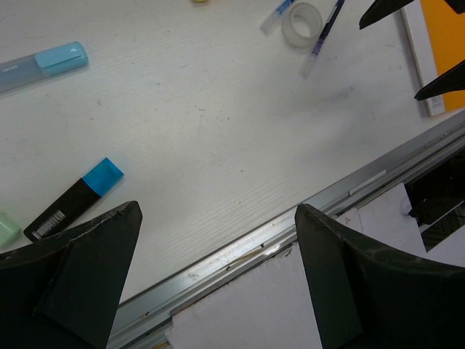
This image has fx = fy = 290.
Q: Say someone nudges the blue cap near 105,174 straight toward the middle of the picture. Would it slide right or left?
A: right
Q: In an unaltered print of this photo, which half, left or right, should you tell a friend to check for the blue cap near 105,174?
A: left
